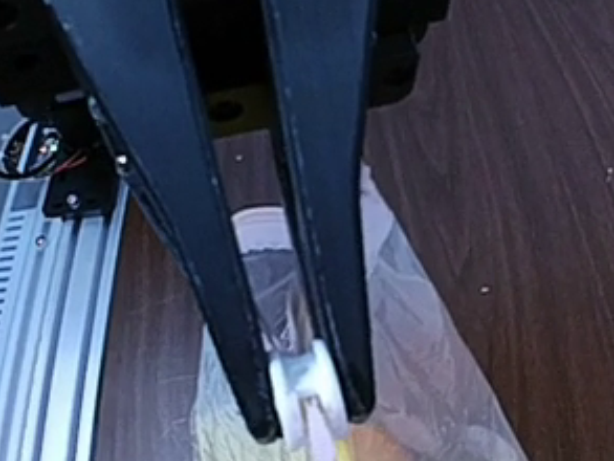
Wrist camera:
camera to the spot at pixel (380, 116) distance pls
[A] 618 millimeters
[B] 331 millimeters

A

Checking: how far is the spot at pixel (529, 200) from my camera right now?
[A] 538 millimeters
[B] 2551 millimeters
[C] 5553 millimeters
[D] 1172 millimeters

A

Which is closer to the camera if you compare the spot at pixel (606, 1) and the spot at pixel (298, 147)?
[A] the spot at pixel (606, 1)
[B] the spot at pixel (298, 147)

B

